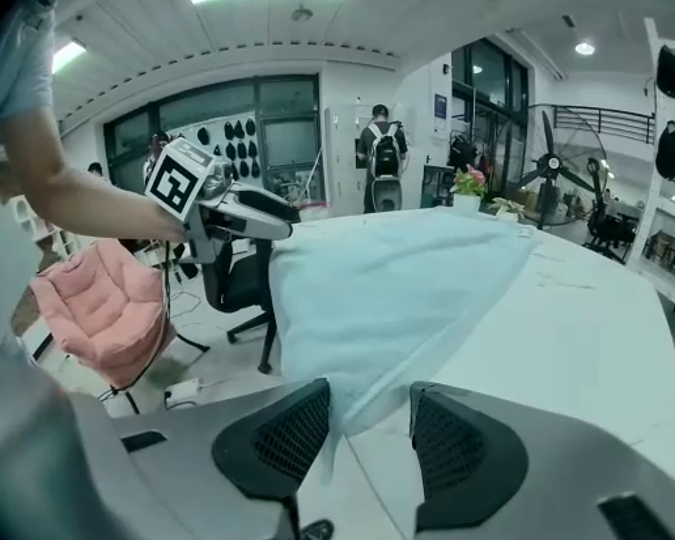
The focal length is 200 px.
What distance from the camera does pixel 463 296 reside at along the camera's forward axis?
17.5cm

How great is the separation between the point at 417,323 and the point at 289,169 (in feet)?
11.043

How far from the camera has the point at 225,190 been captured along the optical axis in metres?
0.256

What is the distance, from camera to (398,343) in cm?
13.3

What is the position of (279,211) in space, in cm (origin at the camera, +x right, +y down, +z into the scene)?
(-9.3, -9.3, 31.1)

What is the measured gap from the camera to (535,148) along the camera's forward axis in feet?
11.007

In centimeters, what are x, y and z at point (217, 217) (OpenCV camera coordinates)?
(-15.8, -6.9, 24.5)

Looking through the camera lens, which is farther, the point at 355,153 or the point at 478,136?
the point at 478,136

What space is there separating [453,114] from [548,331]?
4.840 meters

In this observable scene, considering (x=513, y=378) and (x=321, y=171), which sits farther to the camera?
(x=321, y=171)

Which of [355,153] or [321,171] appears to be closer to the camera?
[355,153]

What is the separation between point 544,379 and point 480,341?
58 mm

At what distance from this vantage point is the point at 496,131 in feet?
10.893

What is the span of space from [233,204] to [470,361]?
1.009 ft

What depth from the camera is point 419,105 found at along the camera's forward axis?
2.622 meters

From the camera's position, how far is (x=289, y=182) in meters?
3.034

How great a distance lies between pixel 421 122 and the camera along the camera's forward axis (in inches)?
108.36

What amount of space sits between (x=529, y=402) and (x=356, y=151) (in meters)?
2.756

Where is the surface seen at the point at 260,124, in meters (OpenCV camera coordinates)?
(-1.204, -2.173, 2.622)

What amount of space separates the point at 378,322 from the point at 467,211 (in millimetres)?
523

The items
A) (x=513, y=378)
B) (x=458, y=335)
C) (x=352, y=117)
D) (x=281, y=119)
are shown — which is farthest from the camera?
(x=281, y=119)

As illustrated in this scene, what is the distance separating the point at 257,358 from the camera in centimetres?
108.8

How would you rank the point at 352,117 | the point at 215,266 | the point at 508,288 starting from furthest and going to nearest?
the point at 352,117 > the point at 215,266 > the point at 508,288
